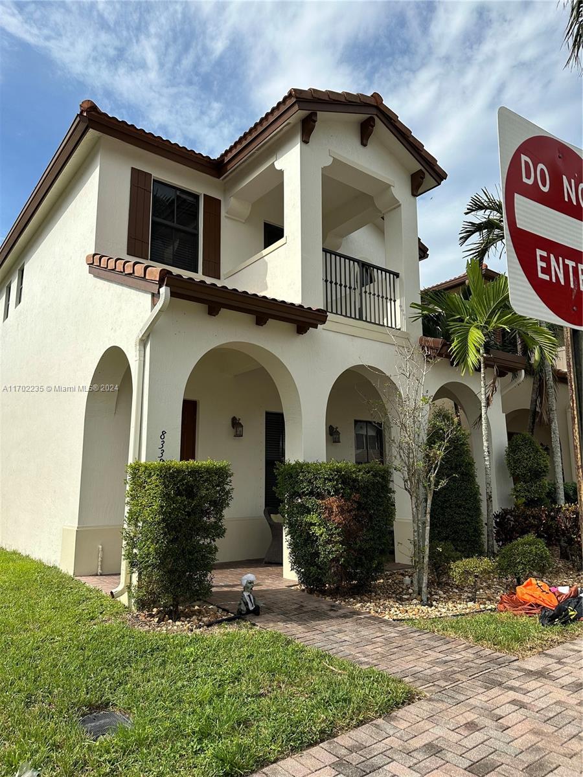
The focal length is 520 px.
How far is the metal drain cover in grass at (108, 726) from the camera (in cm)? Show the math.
Edges: (84, 731), (128, 717)
Physical size ≈ 31.5 cm
Size in the image = √((128 − 84)² + (731 − 717)²) = 46 px
Depth = focal length × physical size / size in the image = 520 × 31.5 / 46 = 356.1 cm
